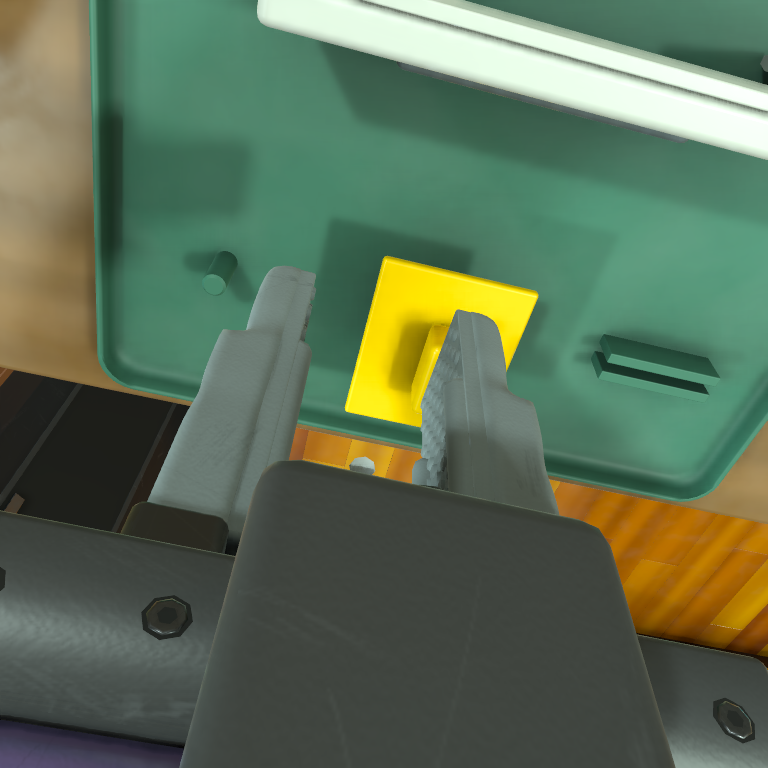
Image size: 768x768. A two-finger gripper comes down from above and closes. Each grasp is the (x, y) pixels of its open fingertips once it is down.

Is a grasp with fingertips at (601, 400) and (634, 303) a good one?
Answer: Yes

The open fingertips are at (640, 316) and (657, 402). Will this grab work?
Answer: Yes

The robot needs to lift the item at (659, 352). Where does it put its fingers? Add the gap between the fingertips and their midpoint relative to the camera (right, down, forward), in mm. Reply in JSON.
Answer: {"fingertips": [[632, 394], [671, 327]], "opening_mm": 37, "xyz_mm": [118, -10, 298]}

